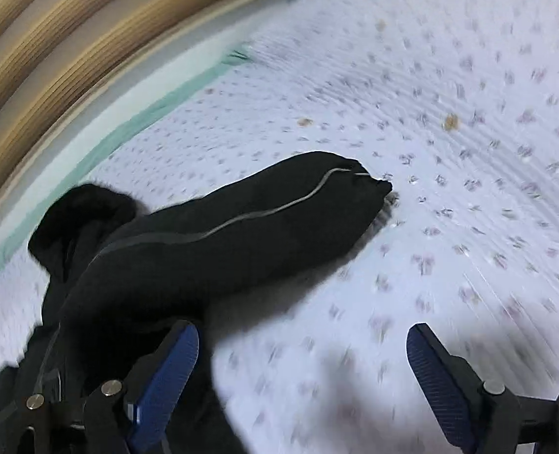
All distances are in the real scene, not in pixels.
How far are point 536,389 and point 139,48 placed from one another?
103.0cm

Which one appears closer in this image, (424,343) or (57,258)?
(424,343)

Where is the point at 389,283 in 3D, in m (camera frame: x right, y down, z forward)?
(0.084, 0.043, 0.220)

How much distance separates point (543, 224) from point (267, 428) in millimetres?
266

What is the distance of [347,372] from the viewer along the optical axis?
190mm

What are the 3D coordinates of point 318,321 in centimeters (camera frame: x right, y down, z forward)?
(3.0, 7.3, 22.7)

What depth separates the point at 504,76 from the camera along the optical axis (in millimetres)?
207

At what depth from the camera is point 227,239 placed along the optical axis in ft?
0.750

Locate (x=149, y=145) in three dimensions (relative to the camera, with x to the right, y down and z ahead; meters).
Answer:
(-0.342, -0.214, 0.732)

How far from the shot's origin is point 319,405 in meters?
0.182

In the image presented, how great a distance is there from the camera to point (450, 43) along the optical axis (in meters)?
0.265

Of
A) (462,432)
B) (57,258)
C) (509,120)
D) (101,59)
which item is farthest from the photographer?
(101,59)

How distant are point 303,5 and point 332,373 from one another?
29.27 inches

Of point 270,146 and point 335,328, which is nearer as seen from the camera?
point 335,328

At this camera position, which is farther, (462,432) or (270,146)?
(270,146)

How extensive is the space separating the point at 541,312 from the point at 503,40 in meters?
0.268

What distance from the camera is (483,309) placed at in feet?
0.557

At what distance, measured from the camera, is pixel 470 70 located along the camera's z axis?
24.2 centimetres

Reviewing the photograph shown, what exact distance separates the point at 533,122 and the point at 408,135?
5.83 inches

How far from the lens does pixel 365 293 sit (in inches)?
8.83

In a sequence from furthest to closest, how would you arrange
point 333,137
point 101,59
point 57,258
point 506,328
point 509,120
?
point 101,59
point 57,258
point 333,137
point 509,120
point 506,328

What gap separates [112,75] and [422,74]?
2.724 feet

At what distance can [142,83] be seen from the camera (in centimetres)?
78.8
